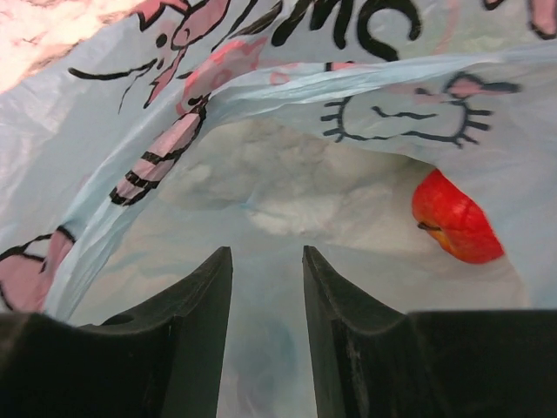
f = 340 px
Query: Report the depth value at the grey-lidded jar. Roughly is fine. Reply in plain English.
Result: I can't spot any grey-lidded jar.
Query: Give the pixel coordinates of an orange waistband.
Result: I don't see any orange waistband in this image.
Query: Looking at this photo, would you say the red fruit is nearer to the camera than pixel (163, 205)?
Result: Yes
